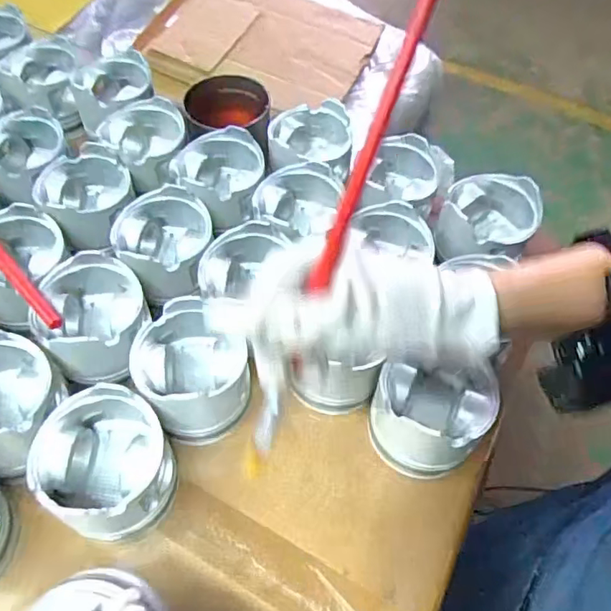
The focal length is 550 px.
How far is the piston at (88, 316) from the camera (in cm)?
47.2
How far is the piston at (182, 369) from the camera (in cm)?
45.7
